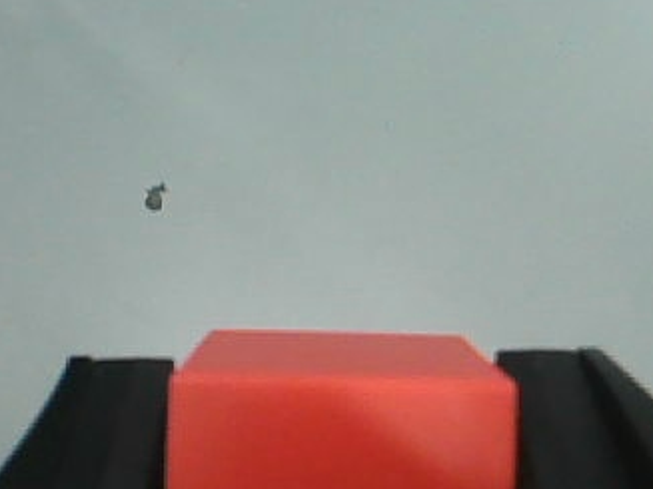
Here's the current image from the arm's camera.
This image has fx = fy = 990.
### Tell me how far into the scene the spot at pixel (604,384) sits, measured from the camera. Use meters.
0.099 m.

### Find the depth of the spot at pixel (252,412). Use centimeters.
9.3 cm.

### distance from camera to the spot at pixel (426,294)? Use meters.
1.119 m.

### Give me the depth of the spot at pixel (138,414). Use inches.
3.9 in.

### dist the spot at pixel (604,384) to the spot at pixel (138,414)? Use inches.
1.8 in.

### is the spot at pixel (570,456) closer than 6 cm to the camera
No.

